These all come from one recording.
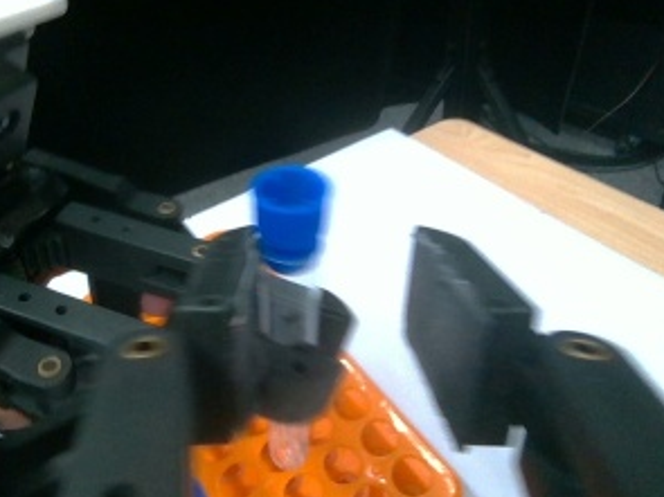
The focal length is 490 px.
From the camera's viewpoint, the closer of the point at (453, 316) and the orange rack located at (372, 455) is the point at (453, 316).
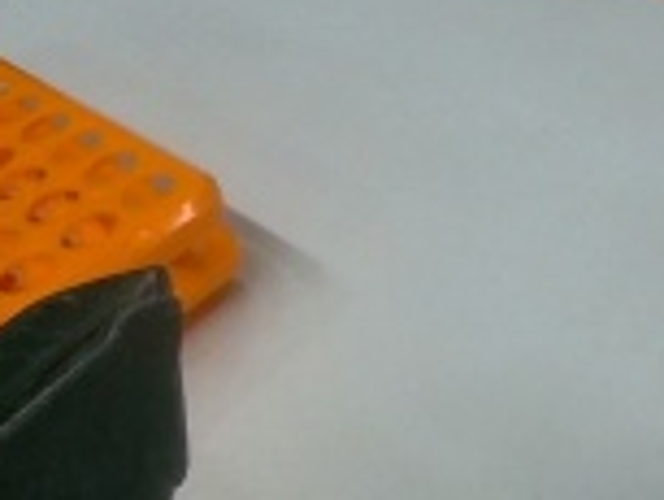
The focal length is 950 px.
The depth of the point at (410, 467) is 27.4 cm.
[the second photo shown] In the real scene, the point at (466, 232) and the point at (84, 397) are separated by 27.5 cm, point to point.
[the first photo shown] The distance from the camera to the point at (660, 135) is 148.2 cm.
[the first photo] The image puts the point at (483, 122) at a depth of 154.6 cm.
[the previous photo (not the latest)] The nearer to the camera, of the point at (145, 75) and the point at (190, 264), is the point at (190, 264).
